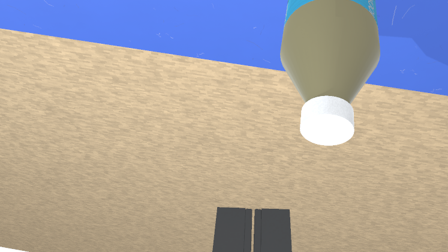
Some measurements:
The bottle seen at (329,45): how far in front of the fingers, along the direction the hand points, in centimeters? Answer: 11.6cm.
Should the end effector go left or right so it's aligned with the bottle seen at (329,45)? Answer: Right.
